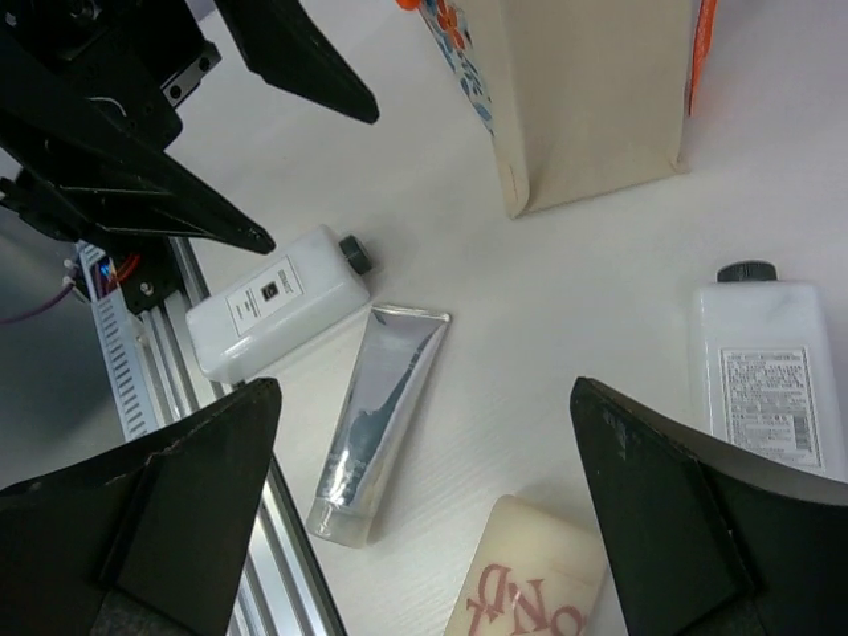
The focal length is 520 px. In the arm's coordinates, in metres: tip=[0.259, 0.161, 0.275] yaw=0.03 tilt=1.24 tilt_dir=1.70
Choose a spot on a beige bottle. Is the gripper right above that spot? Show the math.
Beige bottle: at (537, 570)
Going straight down, the gripper lands at: (532, 468)
Error right in the image ≈ 0.006 m
Error up in the image ≈ -0.065 m
Image right, in the arm's axes = (cos(yaw), sin(yaw)) = (cos(0.03), sin(0.03)) = (1.000, 0.030)
Image up, in the arm's axes = (-sin(yaw), cos(yaw)) = (-0.030, 1.000)
Move = error right * image right + error up * image up = 0.006 * (1.000, 0.030) + (-0.065) * (-0.030, 1.000) = (0.008, -0.065) m
Goal = tip + move = (0.259, 0.161) + (0.008, -0.065) = (0.267, 0.096) m
Distance to move = sqrt(0.008^2 + (-0.065)^2) = 0.065 m
Lined up (within 0.02 m)? 0.065 >= 0.02, so no
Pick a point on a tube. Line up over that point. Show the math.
Tube: at (402, 338)
Going straight down, the gripper lands at: (532, 468)
Error right in the image ≈ -0.100 m
Error up in the image ≈ 0.108 m
Image right, in the arm's axes = (cos(yaw), sin(yaw)) = (cos(0.03), sin(0.03)) = (1.000, 0.030)
Image up, in the arm's axes = (-sin(yaw), cos(yaw)) = (-0.030, 1.000)
Move = error right * image right + error up * image up = -0.100 * (1.000, 0.030) + 0.108 * (-0.030, 1.000) = (-0.103, 0.105) m
Goal = tip + move = (0.259, 0.161) + (-0.103, 0.105) = (0.156, 0.266) m
Distance to move = sqrt((-0.103)^2 + 0.105^2) = 0.147 m
Lined up before the move (within 0.02 m)? 0.147 >= 0.02, so no
